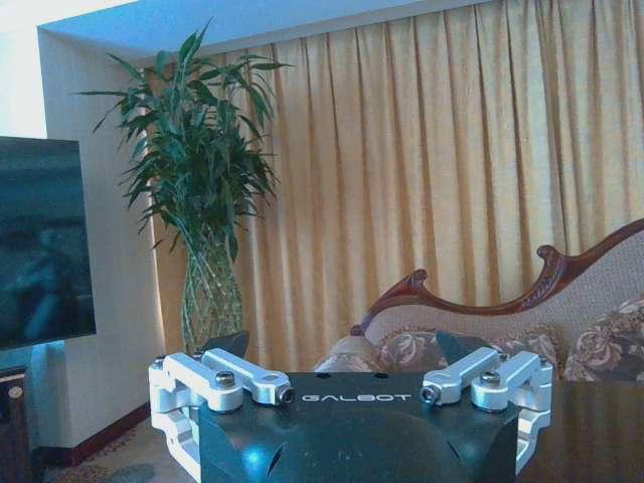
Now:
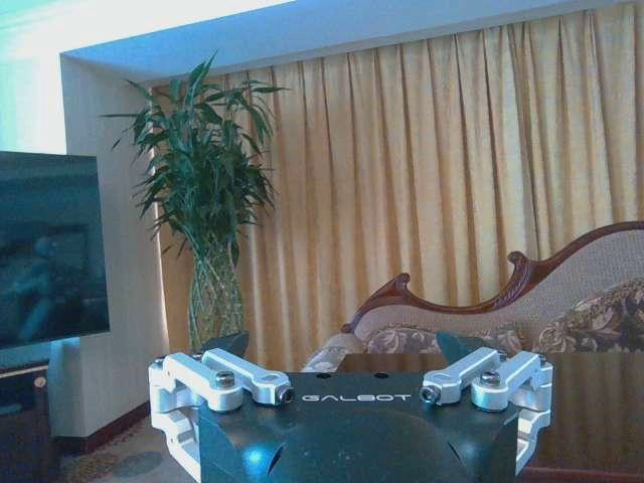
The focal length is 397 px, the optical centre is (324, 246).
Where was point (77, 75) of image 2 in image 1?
[57, 51]
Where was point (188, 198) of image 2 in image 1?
[180, 187]
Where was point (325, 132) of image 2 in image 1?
[331, 115]
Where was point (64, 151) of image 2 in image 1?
[44, 135]
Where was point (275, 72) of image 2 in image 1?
[276, 49]
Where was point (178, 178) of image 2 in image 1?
[168, 164]
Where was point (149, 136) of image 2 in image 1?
[138, 118]
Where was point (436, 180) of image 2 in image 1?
[453, 167]
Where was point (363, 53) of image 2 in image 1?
[373, 28]
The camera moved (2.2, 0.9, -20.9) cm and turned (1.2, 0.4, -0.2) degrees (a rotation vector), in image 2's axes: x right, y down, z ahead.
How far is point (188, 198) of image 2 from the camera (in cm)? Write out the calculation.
Same point in image 1: (180, 187)
Lens distortion: small
Without the rotation = (180, 187) rotated by (-1.2, -0.4, 0.2) degrees = (177, 195)
Shift in x = 177 − 188 = -11 px
Pixels from centre = 177 − 324 = -147 px
Depth = (focal length × move right − pixels from centre × move ahead) ÷ shift = (397 × 2.2 − (-147) × (-20.9)) ÷ (-11) = (873.4 − 3072.3) ÷ (-11) = -2198.9 ÷ (-11) = 199.9 cm
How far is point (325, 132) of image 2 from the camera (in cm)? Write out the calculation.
Same point in image 1: (331, 115)
Lens distortion: small
Without the rotation = (331, 115) rotated by (-1.2, -0.4, 0.2) degrees = (329, 124)
Shift in y = 124 − 132 = -8 px, too small to triangulate
Depth by eye ≈ 269.6 cm
